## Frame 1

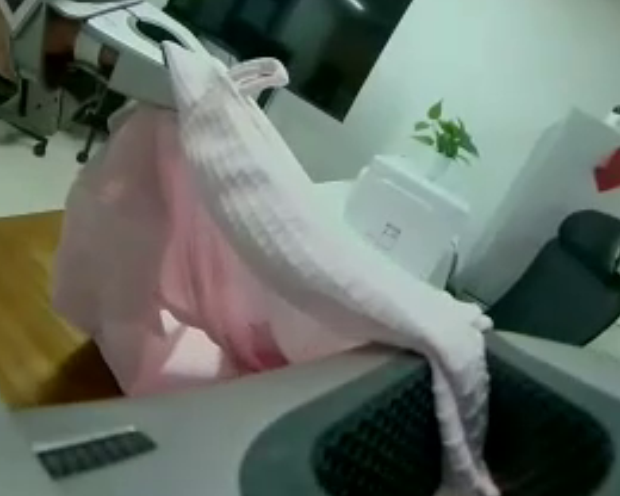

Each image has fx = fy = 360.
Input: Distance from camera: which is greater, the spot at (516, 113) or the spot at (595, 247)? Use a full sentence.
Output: Between the spot at (595, 247) and the spot at (516, 113), the one that lies farther from the camera is the spot at (516, 113).
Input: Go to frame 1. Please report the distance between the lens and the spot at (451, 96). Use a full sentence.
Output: The z-distance from the camera to the spot at (451, 96) is 5.3 ft.
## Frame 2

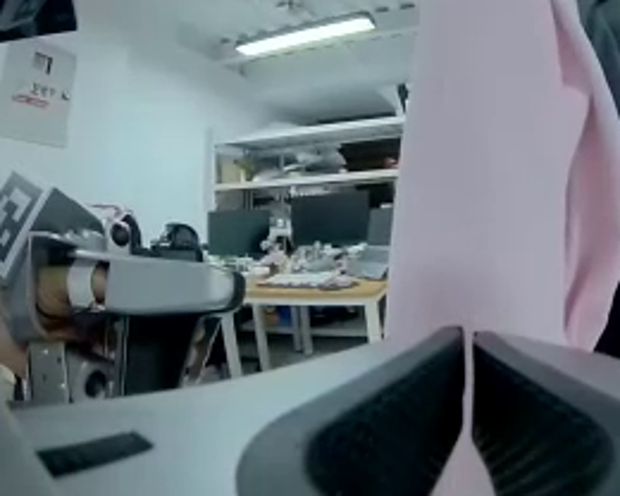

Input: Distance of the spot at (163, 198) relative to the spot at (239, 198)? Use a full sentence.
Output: The direct distance between the spot at (239, 198) and the spot at (163, 198) works out to 2.7 ft.
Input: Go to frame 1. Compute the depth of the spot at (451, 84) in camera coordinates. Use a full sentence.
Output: The spot at (451, 84) is at a depth of 5.3 ft.
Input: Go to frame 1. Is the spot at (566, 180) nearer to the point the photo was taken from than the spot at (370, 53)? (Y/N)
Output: Y
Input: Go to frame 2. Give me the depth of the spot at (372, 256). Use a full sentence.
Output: The depth of the spot at (372, 256) is 7.2 ft.
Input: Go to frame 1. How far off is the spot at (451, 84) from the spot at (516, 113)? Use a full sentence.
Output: Measured point to point, the spot at (516, 113) and the spot at (451, 84) are 1.2 ft apart.
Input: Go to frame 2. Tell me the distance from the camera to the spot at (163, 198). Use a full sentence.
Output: The distance from the camera to the spot at (163, 198) is 10.2 ft.
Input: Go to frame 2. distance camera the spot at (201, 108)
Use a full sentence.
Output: The camera sees the spot at (201, 108) at a depth of 11.3 ft.
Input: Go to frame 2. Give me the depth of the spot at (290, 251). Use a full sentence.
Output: The spot at (290, 251) appears at a camera distance of 9.0 ft.
